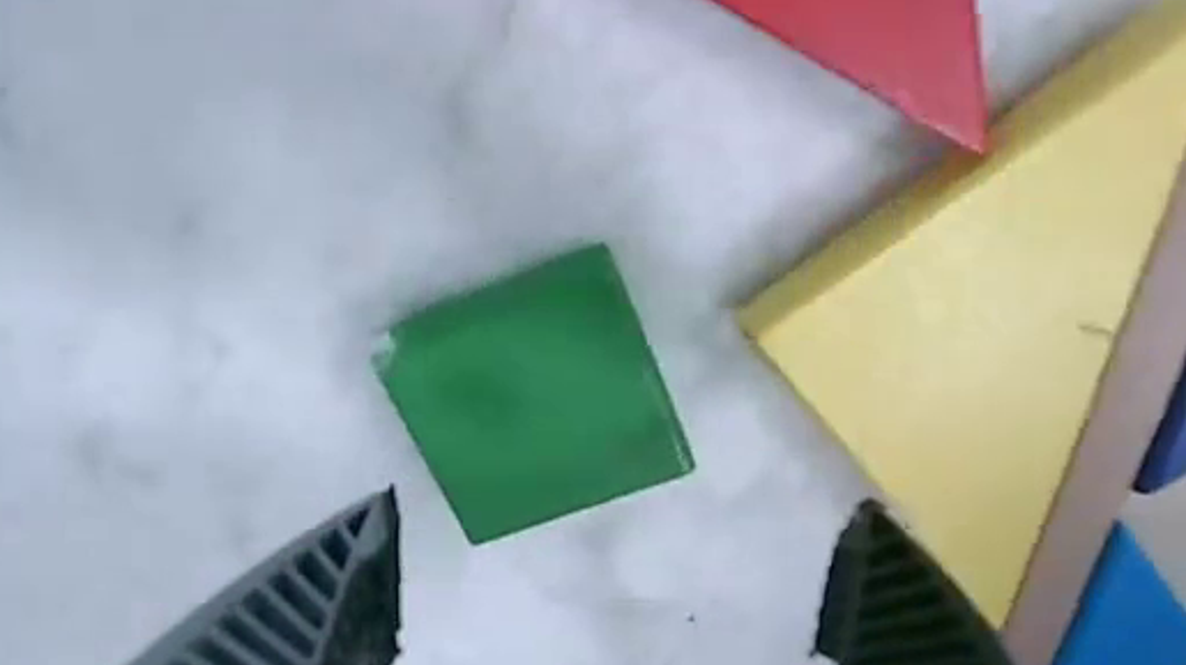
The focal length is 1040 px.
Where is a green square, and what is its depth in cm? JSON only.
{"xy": [533, 392], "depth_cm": 14.0}
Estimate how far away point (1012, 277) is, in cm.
13.1
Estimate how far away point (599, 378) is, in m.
0.139
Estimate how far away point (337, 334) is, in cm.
14.7
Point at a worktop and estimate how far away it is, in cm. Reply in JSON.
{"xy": [5, 254], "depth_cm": 14.2}
